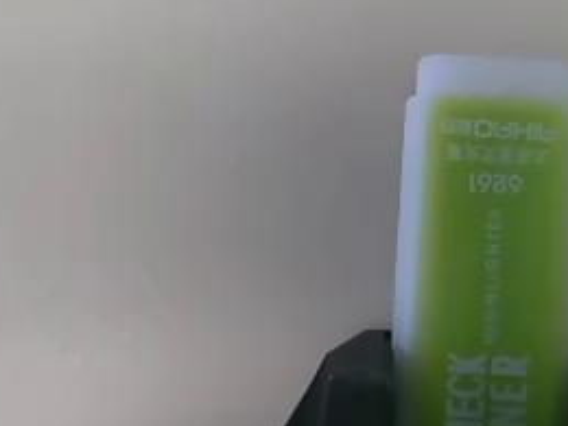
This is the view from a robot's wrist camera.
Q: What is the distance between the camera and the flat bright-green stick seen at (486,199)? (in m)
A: 0.10
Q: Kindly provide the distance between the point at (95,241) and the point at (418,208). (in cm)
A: 5
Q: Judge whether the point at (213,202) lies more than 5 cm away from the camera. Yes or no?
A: yes
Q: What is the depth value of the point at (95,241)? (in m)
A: 0.13
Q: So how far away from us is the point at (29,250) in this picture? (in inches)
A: 5
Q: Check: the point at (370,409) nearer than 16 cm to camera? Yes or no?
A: yes
